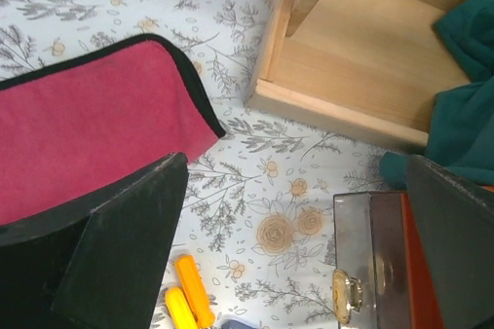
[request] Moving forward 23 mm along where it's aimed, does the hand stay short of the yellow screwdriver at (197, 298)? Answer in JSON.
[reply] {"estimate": false}
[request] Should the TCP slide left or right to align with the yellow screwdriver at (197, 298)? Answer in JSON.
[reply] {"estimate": "left"}
